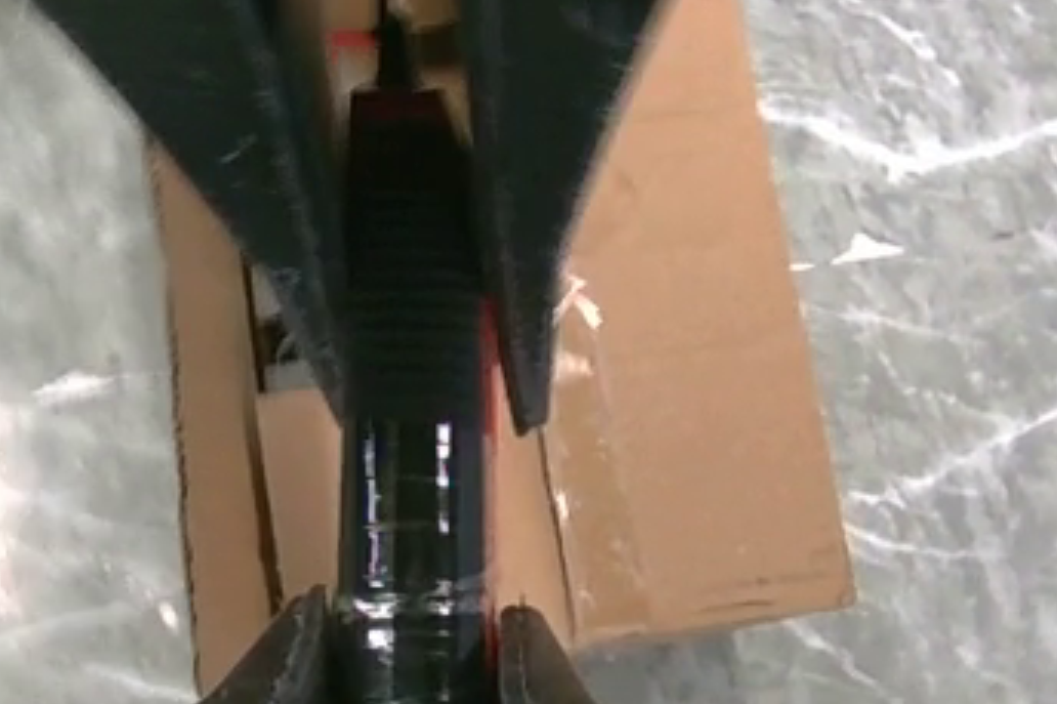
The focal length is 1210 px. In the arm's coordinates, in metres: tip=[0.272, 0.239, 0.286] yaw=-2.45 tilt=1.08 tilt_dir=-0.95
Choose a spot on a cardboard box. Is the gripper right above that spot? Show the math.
Cardboard box: at (671, 505)
Going straight down, the gripper lands at: (416, 632)
Gap right in the picture ≈ 0.083 m
Gap up in the picture ≈ 0.047 m
Picture right, in the arm's axes = (cos(yaw), sin(yaw)) = (cos(-2.45), sin(-2.45)) = (-0.770, -0.638)
Picture up, in the arm's axes = (-sin(yaw), cos(yaw)) = (0.638, -0.770)
Move = gap right * picture right + gap up * picture up = 0.083 * (-0.770, -0.638) + 0.047 * (0.638, -0.770) = (-0.034, -0.089) m
New position = tip + move = (0.272, 0.239) + (-0.034, -0.089) = (0.238, 0.150) m
Distance to move = sqrt((-0.034)^2 + (-0.089)^2) = 0.095 m
Lined up (within 0.02 m)? 0.095 >= 0.02, so no
